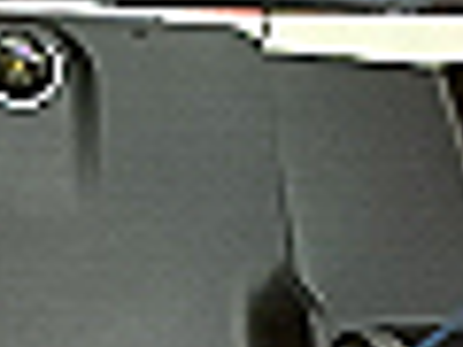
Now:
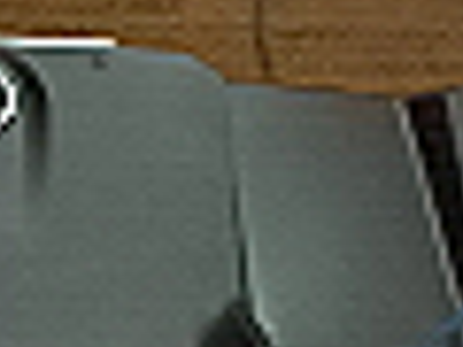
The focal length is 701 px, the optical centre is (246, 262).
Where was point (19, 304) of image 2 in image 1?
[73, 270]
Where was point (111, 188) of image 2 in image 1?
[159, 156]
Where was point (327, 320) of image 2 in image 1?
[371, 284]
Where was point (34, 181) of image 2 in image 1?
[84, 149]
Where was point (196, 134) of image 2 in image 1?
[240, 102]
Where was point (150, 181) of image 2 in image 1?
[196, 148]
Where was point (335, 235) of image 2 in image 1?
[377, 201]
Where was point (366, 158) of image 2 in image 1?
[406, 124]
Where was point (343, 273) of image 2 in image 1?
[385, 239]
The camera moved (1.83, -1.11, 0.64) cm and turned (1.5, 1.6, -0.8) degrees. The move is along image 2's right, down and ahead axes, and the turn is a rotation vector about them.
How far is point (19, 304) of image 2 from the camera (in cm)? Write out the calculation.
In image 1: (73, 270)
Lens distortion: small
With the camera's turn undone = (73, 270) rotated by (-1.5, -1.6, 0.8) degrees = (52, 286)
Shift in x = 52 − 19 = 33 px
Pixels from centre = 52 − 246 = -194 px
Depth = (focal length × move right − pixels from centre × move ahead) ÷ shift = (701 × 1.83 − (-194) × 0.64) ÷ 33 = (1282.83 − (-124.16)) ÷ 33 = 1406.99 ÷ 33 = 42.6 cm
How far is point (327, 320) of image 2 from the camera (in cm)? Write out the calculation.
In image 1: (371, 284)
Lens distortion: small
With the camera's turn undone = (371, 284) rotated by (-1.5, -1.6, 0.8) degrees = (351, 304)
Shift in x = 351 − 327 = 24 px
Pixels from centre = 351 − 246 = 105 px
Depth = (focal length × move right − pixels from centre × move ahead) ÷ shift = (701 × 1.83 − 105 × 0.64) ÷ 24 = (1282.83 − 67.2) ÷ 24 = 1215.63 ÷ 24 = 50.7 cm
